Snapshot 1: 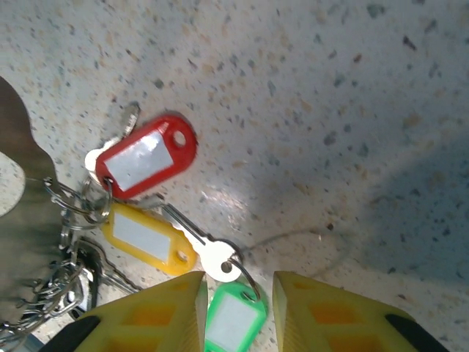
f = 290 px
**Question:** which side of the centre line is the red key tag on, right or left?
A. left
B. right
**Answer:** A

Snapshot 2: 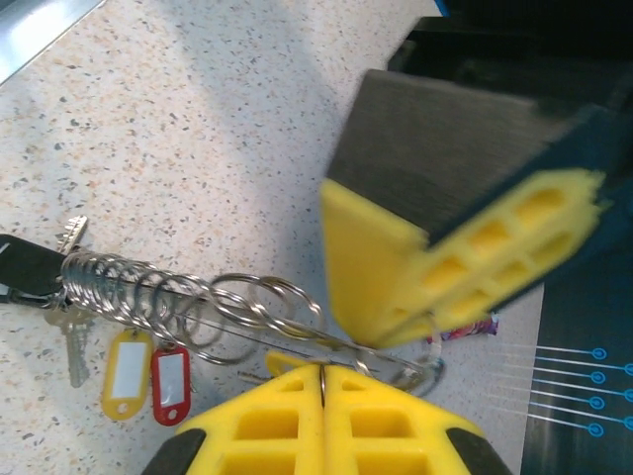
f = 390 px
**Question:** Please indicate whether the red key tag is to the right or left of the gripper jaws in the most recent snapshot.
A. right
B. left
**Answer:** B

